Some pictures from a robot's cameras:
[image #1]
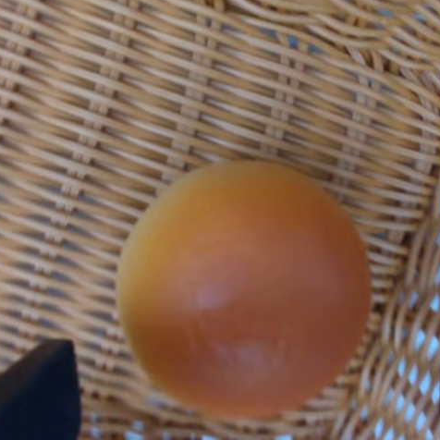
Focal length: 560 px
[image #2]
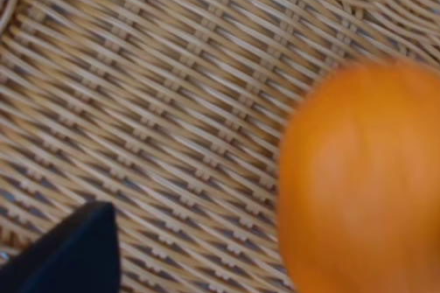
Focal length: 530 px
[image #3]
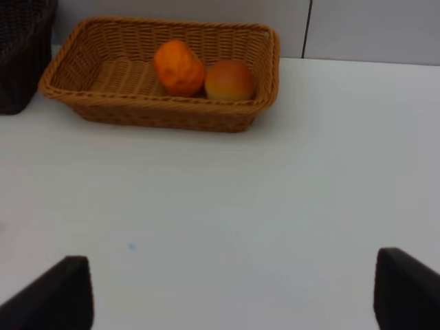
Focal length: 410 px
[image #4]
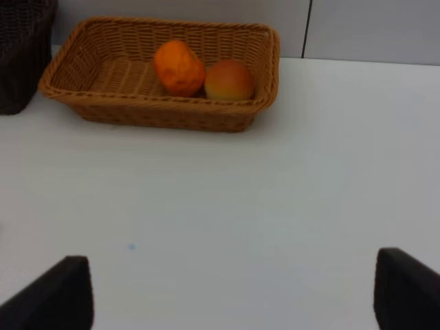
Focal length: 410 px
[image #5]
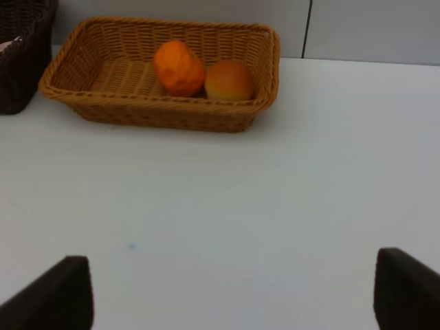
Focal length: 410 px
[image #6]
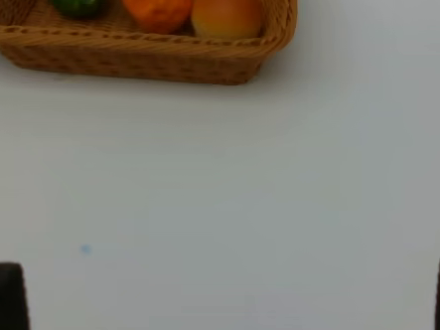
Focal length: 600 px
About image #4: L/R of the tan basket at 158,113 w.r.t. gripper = left
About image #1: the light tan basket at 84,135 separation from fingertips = 86 millimeters
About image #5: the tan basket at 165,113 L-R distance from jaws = left 65 millimeters
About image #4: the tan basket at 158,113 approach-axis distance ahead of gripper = 369 millimeters
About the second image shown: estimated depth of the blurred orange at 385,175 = 135 millimeters
